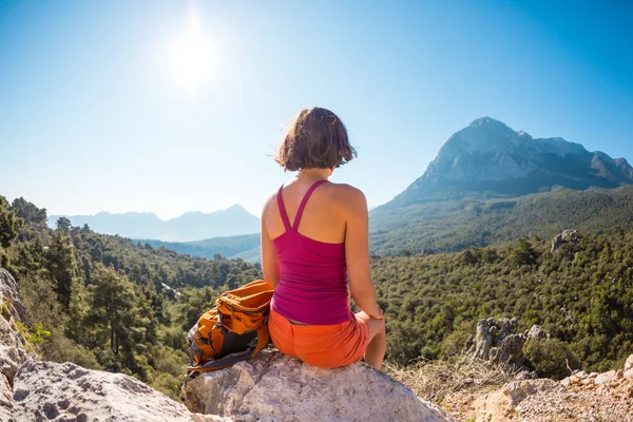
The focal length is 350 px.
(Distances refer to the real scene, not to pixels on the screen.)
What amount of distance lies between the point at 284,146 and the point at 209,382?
1.81m

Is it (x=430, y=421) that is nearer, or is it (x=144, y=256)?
(x=430, y=421)

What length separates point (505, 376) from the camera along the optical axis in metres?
5.03

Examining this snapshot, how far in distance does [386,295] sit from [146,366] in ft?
84.7

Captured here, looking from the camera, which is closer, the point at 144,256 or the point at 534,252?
the point at 534,252

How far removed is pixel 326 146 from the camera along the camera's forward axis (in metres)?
2.30

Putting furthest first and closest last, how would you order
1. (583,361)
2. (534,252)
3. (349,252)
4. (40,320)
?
(534,252) → (583,361) → (40,320) → (349,252)

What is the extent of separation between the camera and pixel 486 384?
4.91 m

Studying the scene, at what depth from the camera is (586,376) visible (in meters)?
4.21

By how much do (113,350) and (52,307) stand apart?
6.46 metres

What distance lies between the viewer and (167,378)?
22438 millimetres

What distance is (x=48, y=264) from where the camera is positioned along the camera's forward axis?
77.5 ft

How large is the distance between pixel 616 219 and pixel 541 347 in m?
77.6

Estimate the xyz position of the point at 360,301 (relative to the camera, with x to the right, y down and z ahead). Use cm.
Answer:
(32, 65, 251)

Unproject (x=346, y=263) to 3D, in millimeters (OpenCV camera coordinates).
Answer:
(203, 352, 2342)

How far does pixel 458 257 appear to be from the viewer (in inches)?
1763

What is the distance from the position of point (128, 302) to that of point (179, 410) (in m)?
26.0

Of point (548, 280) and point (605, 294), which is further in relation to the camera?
point (548, 280)

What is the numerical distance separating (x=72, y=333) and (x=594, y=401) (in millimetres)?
25743

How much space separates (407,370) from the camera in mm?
5223

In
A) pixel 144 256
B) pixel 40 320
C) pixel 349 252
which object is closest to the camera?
pixel 349 252

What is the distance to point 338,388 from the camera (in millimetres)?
2426

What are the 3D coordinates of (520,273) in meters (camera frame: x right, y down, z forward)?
(20.59, 6.33, 35.03)
